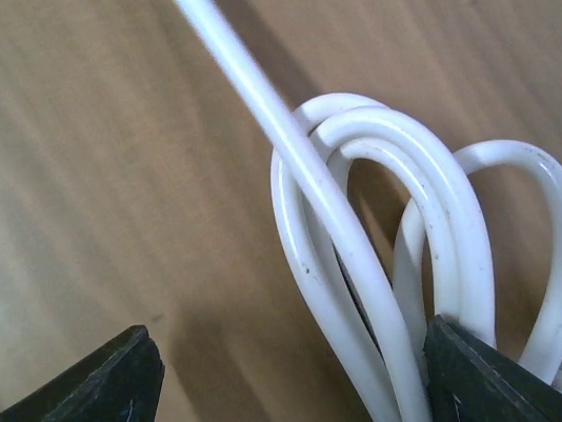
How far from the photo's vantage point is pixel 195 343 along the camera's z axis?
106 millimetres

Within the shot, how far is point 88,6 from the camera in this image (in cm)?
10.5

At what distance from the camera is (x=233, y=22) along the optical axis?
109 millimetres

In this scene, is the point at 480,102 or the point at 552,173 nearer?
the point at 552,173

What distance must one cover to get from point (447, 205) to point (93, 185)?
85 millimetres

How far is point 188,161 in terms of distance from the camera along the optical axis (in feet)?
0.351

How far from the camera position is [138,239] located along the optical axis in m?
0.105

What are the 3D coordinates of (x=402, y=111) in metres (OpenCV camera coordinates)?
(0.034, -0.028, 0.113)

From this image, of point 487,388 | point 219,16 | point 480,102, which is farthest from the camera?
point 480,102

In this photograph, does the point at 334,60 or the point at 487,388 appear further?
the point at 334,60

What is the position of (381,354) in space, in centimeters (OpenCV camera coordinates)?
(2.2, 3.2, 9.1)

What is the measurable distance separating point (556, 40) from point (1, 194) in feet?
0.520

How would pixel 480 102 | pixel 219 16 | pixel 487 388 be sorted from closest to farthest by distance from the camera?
pixel 487 388, pixel 219 16, pixel 480 102

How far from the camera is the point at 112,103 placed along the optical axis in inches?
4.14

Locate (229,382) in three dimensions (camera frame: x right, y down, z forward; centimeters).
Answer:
(-1.3, 4.4, 10.7)

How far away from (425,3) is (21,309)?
0.135 metres

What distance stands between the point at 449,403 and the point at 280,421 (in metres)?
0.048

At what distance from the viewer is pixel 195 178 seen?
10.7 centimetres

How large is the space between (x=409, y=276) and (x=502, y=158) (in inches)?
1.44

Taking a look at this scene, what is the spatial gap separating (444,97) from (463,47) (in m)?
0.016

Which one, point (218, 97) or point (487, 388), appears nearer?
point (487, 388)

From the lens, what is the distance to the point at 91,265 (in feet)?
0.341

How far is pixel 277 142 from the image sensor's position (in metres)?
0.085
